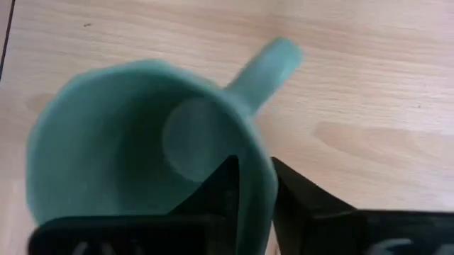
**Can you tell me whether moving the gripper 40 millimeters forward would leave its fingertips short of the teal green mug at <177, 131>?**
Yes

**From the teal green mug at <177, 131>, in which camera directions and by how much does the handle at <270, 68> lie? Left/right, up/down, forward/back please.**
Right by 71 millimeters, up by 51 millimeters and forward by 15 millimeters

